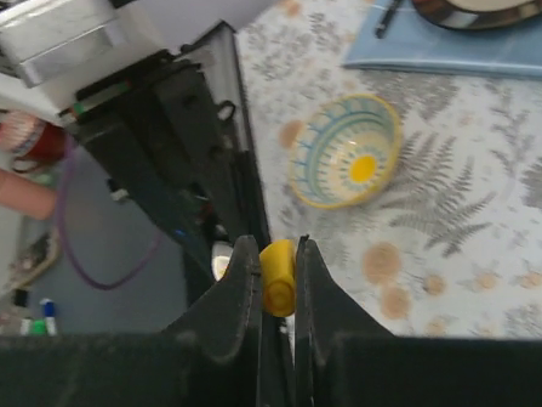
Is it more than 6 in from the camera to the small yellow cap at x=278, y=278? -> no
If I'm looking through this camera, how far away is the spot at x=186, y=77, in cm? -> 22.2 cm
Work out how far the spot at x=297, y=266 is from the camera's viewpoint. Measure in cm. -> 11.6 cm
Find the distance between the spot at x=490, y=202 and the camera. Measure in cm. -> 40.4 cm
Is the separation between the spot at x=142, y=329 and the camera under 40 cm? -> no
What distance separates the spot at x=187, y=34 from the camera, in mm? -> 800 mm
